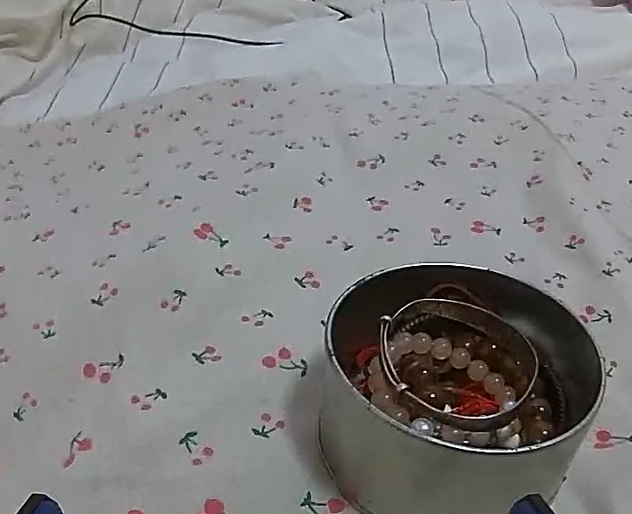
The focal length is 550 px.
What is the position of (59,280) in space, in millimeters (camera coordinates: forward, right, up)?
(256, -129, -9)

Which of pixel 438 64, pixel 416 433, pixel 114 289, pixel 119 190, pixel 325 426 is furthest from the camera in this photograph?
pixel 438 64

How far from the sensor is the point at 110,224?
303 mm

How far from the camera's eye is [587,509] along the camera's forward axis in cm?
16.2

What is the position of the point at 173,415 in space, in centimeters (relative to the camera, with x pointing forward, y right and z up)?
(19.7, -5.4, -5.9)

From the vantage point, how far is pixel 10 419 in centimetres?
19.3

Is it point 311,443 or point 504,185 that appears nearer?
point 311,443

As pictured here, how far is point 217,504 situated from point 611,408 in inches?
6.57

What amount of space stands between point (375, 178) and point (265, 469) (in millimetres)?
220

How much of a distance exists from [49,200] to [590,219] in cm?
34.6

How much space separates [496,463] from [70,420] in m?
0.157

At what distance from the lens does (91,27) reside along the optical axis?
0.628 metres

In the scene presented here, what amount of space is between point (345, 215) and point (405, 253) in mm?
46

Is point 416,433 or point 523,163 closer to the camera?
point 416,433

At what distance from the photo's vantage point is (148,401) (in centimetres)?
20.2

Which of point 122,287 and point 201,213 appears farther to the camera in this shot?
point 201,213

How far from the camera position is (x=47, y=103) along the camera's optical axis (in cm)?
50.6

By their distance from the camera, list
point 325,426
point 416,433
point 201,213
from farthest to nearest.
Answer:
point 201,213
point 325,426
point 416,433

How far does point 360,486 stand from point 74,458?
10.6 centimetres

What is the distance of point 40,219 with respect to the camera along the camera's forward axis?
31.1cm

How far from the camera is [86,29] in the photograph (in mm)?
626

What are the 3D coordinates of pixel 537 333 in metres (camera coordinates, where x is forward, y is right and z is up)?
(0.204, 0.088, -0.028)

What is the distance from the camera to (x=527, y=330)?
20.6 centimetres
